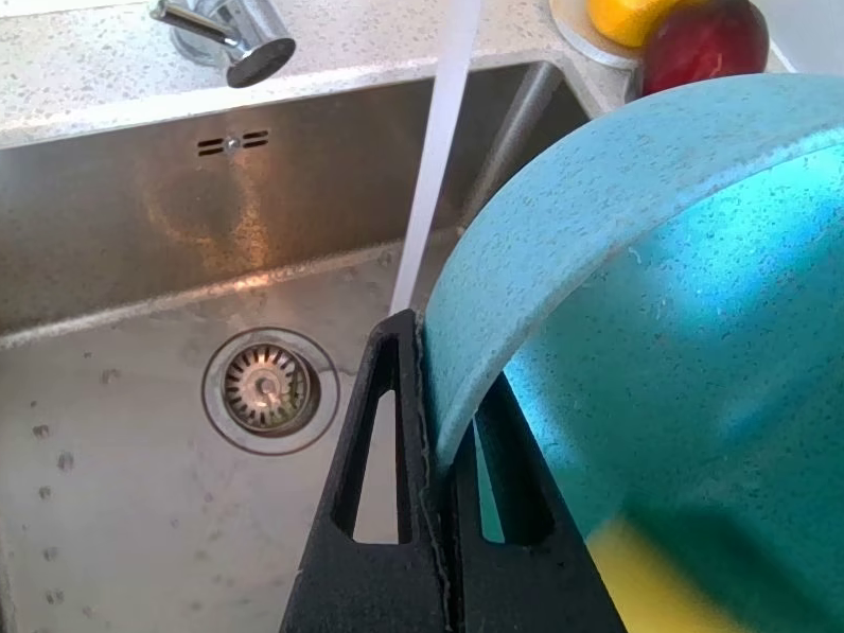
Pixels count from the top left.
**If you covered the left half of this photo with your hand, would most of the drain strainer still be visible?**
no

**If you cut the photo in half but wanted to keep the drain strainer, which half would you throw away, right or left?**
right

